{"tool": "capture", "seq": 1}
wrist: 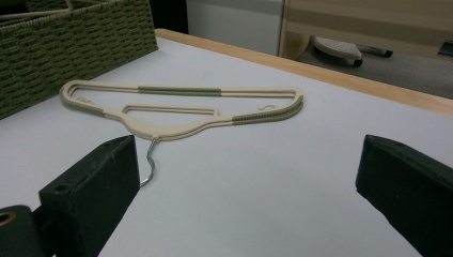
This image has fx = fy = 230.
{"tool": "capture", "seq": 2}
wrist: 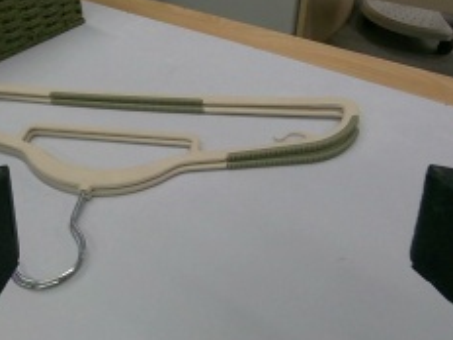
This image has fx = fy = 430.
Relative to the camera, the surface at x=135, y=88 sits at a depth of 417 millimetres.
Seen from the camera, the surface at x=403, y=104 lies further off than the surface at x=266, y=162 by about 70 millimetres.
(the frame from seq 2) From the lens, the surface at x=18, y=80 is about 424 millimetres away.
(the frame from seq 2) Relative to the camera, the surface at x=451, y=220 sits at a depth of 89 millimetres.
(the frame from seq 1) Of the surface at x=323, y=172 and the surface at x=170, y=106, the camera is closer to the surface at x=323, y=172.
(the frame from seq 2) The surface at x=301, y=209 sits 306 millimetres from the camera.
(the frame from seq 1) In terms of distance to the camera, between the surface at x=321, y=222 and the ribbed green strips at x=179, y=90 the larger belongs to the ribbed green strips at x=179, y=90.
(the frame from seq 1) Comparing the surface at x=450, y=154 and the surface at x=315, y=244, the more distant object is the surface at x=450, y=154.
